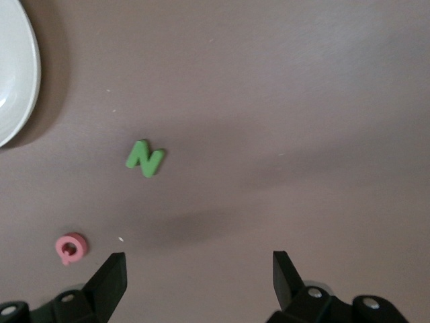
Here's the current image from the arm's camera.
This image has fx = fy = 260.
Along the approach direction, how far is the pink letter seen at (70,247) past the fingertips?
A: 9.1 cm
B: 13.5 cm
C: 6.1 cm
B: 13.5 cm
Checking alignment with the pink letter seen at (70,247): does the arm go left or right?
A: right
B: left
B: left
